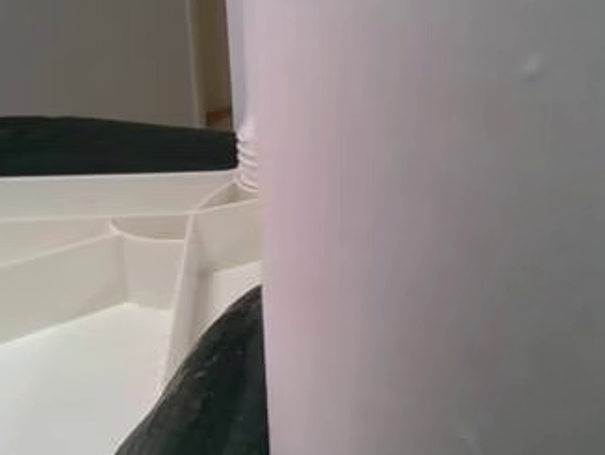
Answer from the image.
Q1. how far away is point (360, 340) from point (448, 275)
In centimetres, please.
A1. Roughly 0.8 cm in a straight line.

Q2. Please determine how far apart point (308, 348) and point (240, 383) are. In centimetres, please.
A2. Roughly 1.3 cm in a straight line.

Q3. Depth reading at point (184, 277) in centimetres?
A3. About 29.0 cm.

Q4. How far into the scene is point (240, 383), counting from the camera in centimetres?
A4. Approximately 6.8 cm.

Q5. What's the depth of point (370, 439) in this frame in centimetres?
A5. I'd say 5.5 cm.

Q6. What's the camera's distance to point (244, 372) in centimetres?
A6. The camera is 6.9 cm from point (244, 372).

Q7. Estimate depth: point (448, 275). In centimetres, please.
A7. Estimated at 5.2 cm.

